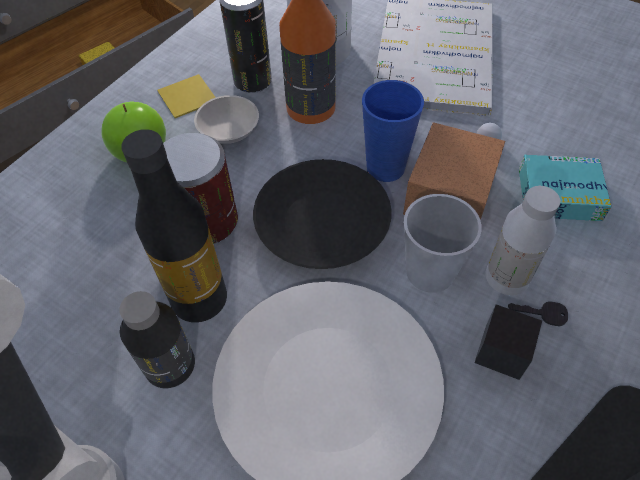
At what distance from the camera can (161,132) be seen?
718 millimetres

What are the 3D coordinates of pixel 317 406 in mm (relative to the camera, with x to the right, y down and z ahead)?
(-2, 156, 560)

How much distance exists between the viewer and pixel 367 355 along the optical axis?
588 mm

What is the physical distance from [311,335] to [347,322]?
0.04 metres

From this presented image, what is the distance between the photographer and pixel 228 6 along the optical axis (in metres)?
0.71

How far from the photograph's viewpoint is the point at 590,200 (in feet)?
2.18

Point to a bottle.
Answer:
(155, 340)

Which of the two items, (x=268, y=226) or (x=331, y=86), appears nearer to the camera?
(x=268, y=226)

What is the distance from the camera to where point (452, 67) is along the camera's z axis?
81.7cm

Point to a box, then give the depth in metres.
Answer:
[570, 184], 0.678 metres

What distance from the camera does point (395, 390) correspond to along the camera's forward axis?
0.57 m

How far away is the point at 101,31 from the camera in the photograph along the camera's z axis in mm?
1774

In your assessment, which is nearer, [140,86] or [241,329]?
[241,329]

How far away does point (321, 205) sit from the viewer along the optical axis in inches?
27.45

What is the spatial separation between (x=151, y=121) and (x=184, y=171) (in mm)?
151

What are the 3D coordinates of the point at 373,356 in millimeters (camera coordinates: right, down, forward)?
(53, 115, 588)

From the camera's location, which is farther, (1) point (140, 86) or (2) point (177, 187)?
(1) point (140, 86)

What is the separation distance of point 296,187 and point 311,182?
0.02 m

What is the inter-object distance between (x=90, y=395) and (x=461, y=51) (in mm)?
644
